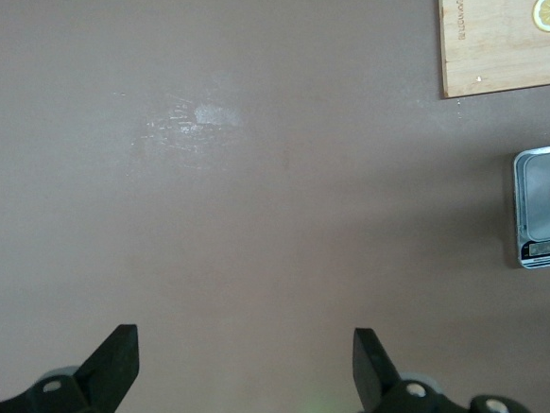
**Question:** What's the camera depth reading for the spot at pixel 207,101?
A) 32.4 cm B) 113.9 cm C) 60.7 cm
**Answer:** C

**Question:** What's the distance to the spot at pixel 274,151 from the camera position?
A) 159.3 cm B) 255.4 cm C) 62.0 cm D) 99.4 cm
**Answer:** C

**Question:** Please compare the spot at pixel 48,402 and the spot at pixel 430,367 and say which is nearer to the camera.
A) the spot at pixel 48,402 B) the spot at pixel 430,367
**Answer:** A

